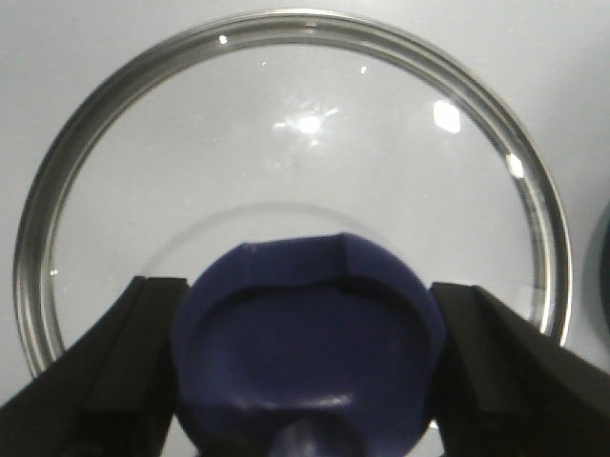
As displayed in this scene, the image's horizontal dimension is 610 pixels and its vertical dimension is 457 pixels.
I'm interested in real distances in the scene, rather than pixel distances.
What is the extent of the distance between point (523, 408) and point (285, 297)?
0.044 metres

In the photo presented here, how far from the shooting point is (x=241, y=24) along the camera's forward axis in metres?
0.174

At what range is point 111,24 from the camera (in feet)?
0.813

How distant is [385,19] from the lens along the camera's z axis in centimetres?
25.2

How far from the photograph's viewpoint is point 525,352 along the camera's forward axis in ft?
0.276

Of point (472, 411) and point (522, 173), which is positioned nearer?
point (472, 411)

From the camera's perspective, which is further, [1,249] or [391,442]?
[1,249]

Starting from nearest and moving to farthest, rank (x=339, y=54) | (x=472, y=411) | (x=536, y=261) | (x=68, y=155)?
(x=472, y=411) → (x=68, y=155) → (x=536, y=261) → (x=339, y=54)

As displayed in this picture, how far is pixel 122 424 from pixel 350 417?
0.039 m

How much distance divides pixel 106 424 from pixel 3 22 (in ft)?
0.820

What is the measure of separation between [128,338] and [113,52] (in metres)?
0.205

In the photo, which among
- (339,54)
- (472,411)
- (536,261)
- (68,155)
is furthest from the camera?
(339,54)

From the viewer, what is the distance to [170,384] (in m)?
0.089

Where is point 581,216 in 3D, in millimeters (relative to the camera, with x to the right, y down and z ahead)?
(153, 5, 261)

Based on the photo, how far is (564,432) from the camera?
2.90 inches

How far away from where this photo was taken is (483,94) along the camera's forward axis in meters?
0.182

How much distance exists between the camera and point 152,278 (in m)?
0.106

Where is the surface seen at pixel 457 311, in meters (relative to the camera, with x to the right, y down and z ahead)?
(0.032, 0.022, 0.100)

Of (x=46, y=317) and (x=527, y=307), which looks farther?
(x=527, y=307)

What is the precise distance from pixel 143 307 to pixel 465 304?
0.069m

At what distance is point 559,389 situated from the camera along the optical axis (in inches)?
2.97

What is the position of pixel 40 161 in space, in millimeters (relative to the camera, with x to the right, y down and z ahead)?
(-143, -25, 254)
